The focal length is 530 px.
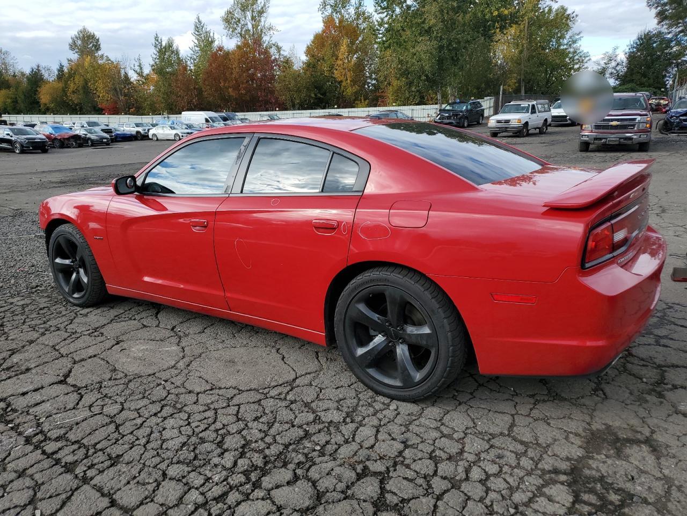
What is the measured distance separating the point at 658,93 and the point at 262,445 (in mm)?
91644

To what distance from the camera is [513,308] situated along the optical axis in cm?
244

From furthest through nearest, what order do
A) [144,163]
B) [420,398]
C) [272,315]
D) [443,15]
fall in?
[443,15]
[144,163]
[272,315]
[420,398]

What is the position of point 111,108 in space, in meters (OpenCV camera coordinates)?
(-32.90, -21.11, 75.00)

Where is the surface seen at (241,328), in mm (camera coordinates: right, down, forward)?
(-775, 534, 4031)

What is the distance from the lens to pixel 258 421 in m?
2.77

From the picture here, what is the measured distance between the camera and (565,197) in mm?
2396

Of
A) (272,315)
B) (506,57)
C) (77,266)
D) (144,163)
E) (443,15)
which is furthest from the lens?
(506,57)

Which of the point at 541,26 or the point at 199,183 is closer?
the point at 199,183

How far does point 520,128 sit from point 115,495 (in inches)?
1041

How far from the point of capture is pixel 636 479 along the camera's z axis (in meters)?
2.22

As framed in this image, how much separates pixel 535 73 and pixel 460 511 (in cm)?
5750

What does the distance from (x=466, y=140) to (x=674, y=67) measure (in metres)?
86.0

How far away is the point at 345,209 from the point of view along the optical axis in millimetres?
2869

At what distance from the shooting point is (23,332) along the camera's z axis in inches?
159

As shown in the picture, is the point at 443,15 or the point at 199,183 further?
the point at 443,15

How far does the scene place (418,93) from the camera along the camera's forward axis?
162ft

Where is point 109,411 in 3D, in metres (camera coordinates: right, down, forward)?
(-1.28, 0.84, 2.89)

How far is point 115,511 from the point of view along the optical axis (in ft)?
7.07

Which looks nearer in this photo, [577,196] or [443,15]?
[577,196]

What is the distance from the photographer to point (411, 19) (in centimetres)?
4312

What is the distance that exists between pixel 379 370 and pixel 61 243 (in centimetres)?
311

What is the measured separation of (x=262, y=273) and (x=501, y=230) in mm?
1492
